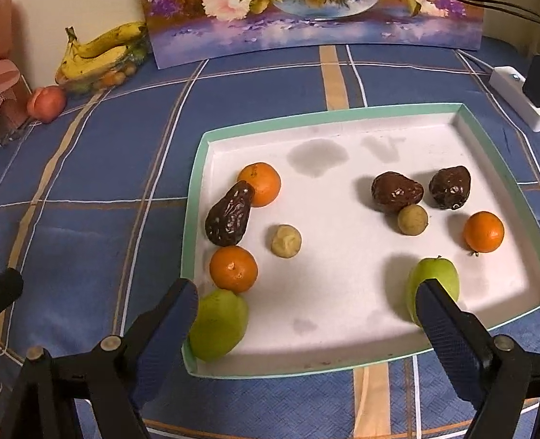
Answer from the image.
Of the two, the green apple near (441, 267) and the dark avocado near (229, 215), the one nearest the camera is the green apple.
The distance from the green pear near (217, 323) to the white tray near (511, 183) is 272 millimetres.
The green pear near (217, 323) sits 184 millimetres from the camera.
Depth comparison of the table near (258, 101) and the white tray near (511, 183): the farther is the table.
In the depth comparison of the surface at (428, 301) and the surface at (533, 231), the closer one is the surface at (428, 301).
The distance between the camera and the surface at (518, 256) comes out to 188 millimetres.
